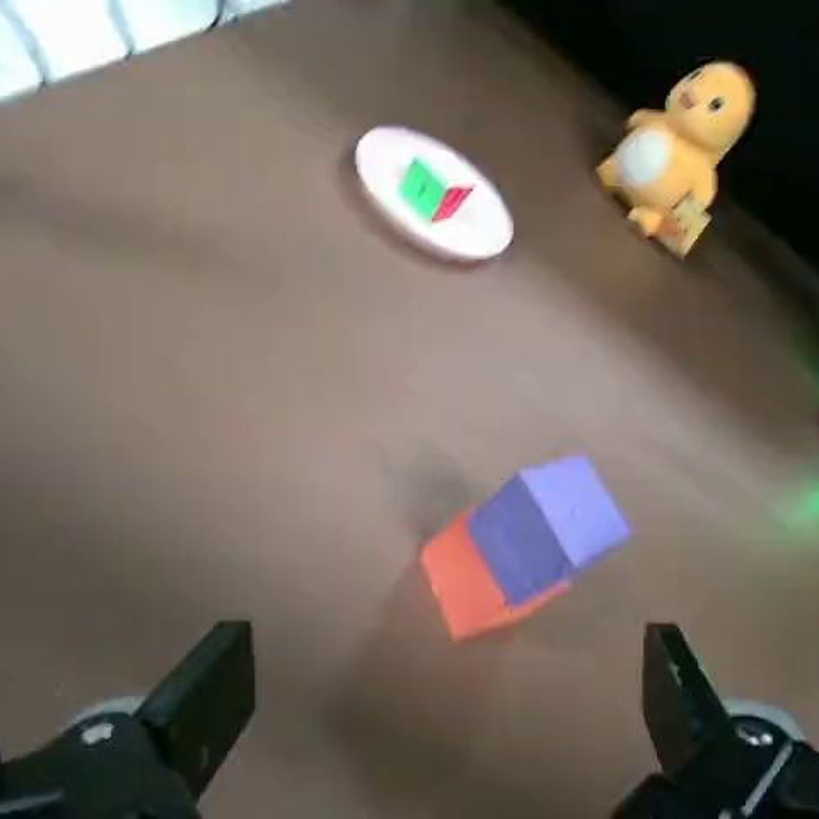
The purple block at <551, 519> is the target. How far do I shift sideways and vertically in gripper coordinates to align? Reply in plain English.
To center the purple block at <551, 519> on the tool axis, the gripper moves 0.039 m to the right and 0.029 m down.
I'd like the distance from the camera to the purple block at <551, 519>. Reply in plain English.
The depth is 0.357 m.
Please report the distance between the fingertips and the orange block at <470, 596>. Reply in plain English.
Something like 0.260 m.
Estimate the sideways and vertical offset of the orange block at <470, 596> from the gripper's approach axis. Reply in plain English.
The in-plane displacement from the gripper axis to the orange block at <470, 596> amounts to 0.008 m to the left and 0.091 m down.
